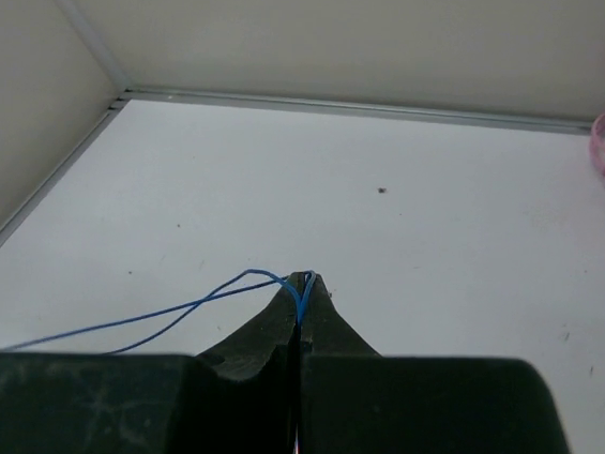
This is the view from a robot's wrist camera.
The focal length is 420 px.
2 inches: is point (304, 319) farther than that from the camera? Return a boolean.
true

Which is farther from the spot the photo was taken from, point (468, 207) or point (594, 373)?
point (468, 207)

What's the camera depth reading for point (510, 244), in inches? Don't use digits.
nineteen inches

